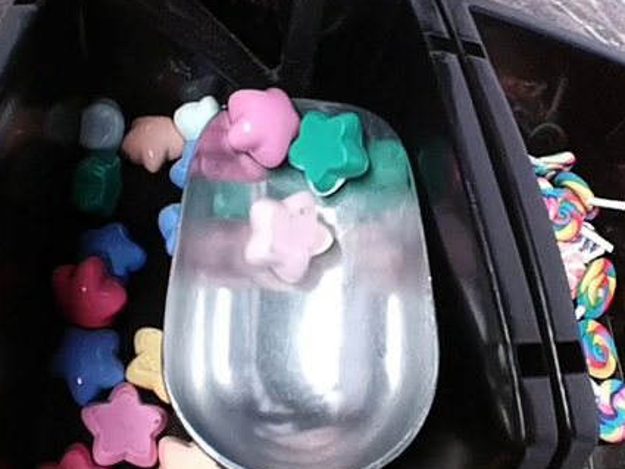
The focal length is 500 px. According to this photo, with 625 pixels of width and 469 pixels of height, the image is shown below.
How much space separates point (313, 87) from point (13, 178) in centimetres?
10.5

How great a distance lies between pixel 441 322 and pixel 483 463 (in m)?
0.034

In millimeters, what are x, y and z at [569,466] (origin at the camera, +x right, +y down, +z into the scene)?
(50, 44, 81)

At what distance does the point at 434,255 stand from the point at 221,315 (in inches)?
2.03

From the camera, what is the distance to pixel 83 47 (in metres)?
0.145

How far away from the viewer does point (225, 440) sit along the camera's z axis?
9.0 cm

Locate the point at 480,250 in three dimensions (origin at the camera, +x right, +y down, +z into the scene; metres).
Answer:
(0.034, 0.003, 0.100)

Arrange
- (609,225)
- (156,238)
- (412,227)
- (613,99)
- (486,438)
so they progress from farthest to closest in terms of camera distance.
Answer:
1. (609,225)
2. (613,99)
3. (156,238)
4. (412,227)
5. (486,438)

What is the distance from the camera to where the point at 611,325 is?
19.6 cm

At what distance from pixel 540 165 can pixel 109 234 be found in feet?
0.567

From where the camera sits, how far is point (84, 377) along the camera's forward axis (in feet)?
0.408

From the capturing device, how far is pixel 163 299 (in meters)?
0.153

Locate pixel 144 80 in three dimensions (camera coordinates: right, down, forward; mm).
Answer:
(-59, -55, 166)

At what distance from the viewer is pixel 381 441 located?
9.4cm

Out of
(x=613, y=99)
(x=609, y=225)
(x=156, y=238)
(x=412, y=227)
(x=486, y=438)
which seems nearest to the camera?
(x=486, y=438)

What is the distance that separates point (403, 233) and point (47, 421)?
0.111m

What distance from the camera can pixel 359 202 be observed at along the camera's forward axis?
5.10 inches

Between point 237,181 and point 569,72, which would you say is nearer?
point 237,181

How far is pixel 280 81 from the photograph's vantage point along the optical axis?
156 millimetres

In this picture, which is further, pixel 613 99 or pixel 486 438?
pixel 613 99

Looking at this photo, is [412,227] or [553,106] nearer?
[412,227]

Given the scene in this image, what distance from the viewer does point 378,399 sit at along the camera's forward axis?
10.2 centimetres

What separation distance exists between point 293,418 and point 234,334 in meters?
0.022
